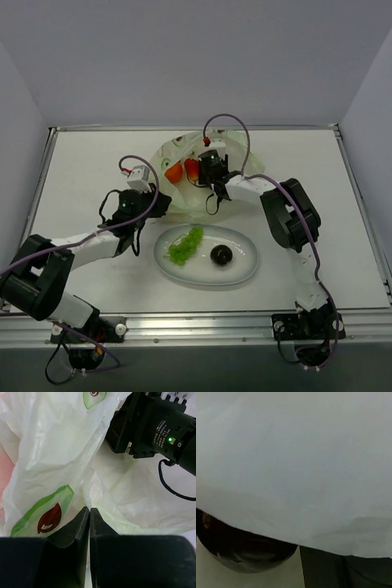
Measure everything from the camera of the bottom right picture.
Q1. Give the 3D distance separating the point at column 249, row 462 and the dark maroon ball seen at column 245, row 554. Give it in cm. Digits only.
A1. 4.9

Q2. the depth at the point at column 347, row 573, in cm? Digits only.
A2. 7.8

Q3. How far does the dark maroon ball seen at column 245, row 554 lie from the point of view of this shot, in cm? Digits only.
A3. 12.1

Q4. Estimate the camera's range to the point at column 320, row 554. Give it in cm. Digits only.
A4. 10.0

